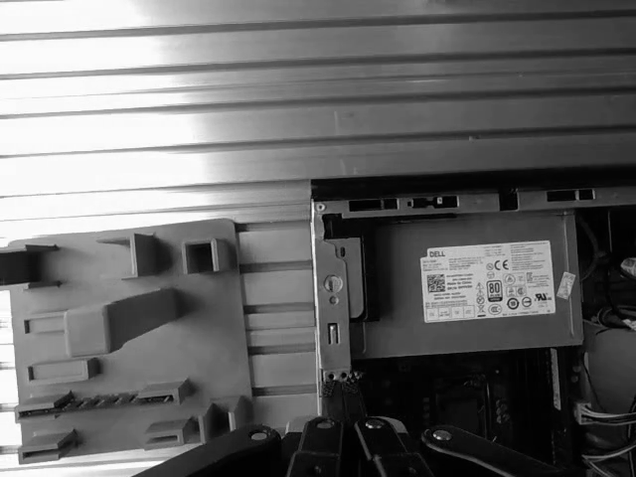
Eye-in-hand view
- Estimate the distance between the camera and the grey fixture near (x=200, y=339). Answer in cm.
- around 37.1 cm
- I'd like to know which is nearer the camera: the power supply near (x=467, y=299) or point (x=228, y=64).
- the power supply near (x=467, y=299)
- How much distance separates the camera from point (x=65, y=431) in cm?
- around 36.4 cm
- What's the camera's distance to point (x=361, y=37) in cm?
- around 38.5 cm
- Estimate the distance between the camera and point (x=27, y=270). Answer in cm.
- around 35.8 cm
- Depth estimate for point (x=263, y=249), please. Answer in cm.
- around 38.1 cm
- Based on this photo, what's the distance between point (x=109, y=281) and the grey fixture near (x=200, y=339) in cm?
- around 10.1 cm
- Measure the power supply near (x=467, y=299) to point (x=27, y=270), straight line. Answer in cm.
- around 37.6 cm
